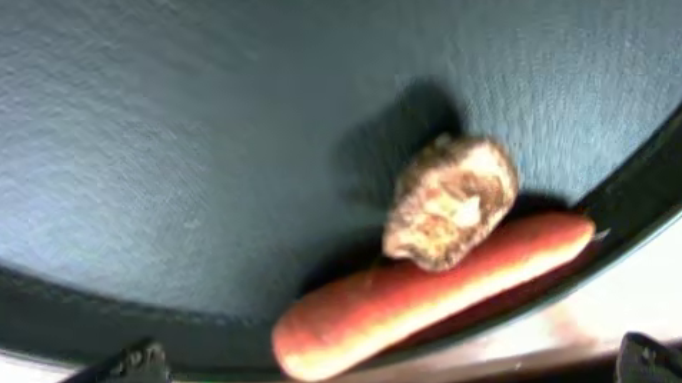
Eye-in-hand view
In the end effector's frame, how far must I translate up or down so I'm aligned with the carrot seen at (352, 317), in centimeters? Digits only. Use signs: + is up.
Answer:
-4.7
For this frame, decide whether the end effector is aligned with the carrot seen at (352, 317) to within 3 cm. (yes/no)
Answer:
No
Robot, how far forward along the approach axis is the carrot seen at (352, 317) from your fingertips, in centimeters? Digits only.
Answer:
6.7
